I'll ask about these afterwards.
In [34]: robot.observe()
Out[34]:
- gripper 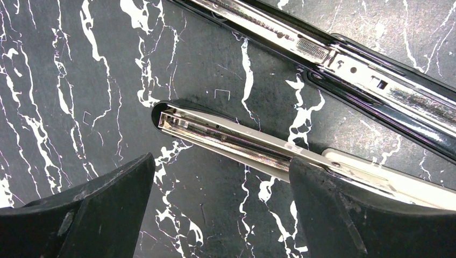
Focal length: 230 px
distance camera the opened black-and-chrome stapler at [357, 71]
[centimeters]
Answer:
13.8 cm
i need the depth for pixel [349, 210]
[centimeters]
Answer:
7.7 cm
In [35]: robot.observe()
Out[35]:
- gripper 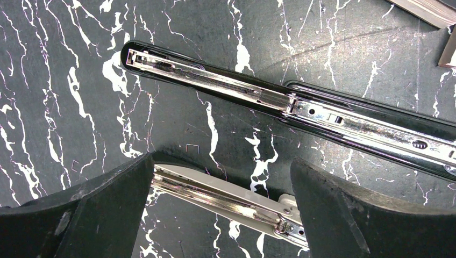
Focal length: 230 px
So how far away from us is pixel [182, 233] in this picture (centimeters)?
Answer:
24.9 cm
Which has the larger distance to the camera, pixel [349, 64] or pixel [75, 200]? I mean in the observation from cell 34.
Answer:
Pixel [349, 64]
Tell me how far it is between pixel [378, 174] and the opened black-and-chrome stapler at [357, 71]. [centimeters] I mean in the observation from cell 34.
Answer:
7.9 cm
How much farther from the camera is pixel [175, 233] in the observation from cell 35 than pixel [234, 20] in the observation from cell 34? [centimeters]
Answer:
10.0 cm
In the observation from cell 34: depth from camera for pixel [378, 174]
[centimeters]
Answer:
16.7 cm
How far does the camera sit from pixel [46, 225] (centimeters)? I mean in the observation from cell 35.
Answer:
6.2 cm
